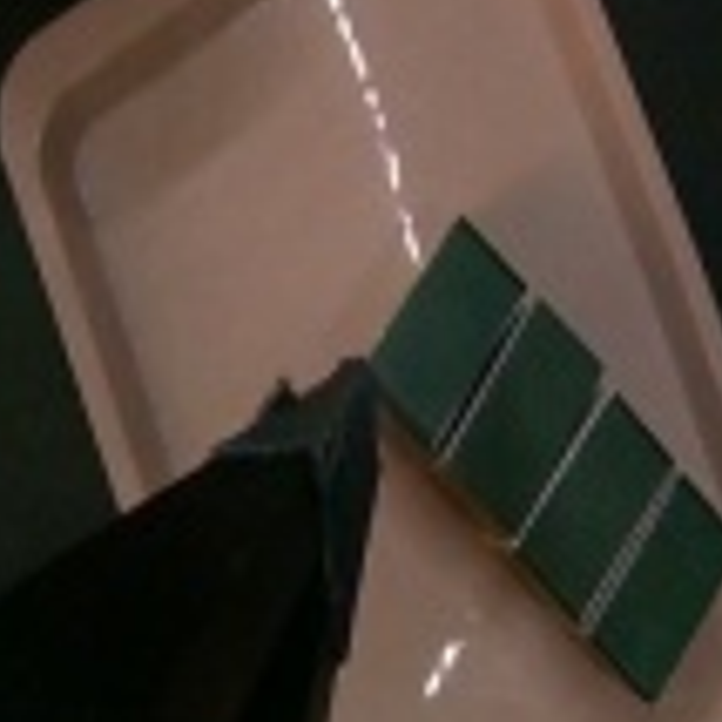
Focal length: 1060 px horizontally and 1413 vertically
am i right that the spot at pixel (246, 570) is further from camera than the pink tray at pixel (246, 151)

nope

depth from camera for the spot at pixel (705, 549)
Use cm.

24.7 cm

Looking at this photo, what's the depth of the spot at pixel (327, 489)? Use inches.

4.7 in

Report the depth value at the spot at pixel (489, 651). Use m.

0.272 m

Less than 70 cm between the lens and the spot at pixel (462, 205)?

yep

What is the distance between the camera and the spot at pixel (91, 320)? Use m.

0.265 m

